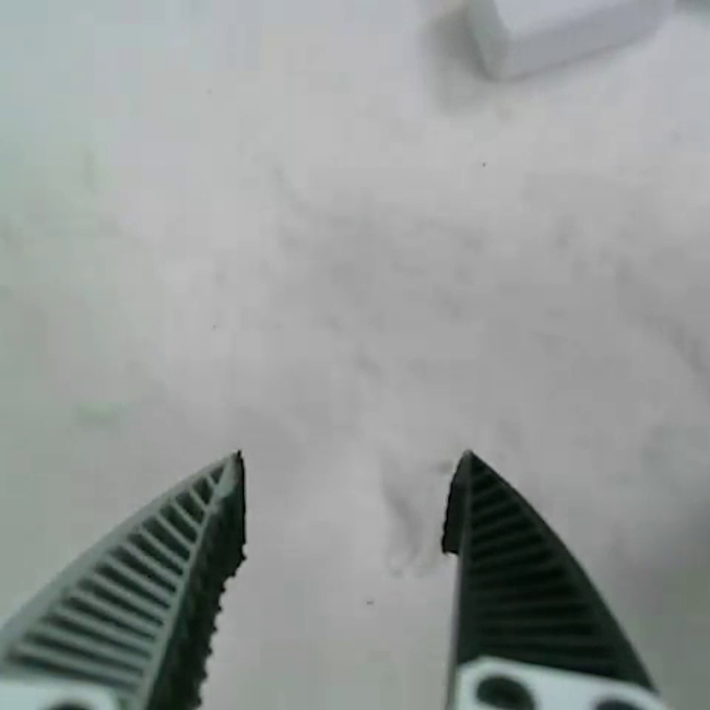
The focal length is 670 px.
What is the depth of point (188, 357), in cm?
18.8
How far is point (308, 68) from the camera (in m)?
0.197
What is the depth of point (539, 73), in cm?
18.3
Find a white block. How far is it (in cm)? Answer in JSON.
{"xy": [550, 30], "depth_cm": 16.7}
